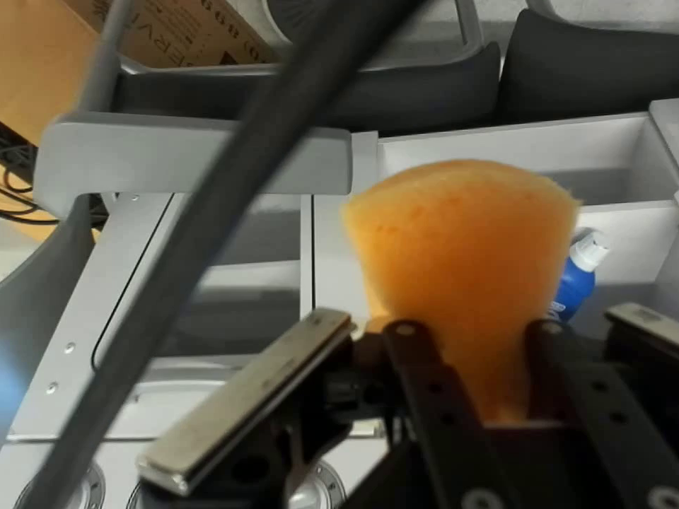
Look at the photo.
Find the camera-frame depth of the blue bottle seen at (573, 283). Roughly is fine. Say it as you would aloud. four hundred twenty-five millimetres
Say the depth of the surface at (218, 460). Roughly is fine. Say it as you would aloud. eighty-six millimetres
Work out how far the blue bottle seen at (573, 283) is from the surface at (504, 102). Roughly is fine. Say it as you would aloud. two hundred nineteen millimetres
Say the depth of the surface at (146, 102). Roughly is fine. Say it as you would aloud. five hundred forty-four millimetres
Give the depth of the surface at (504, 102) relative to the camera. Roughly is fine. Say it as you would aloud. five hundred forty millimetres
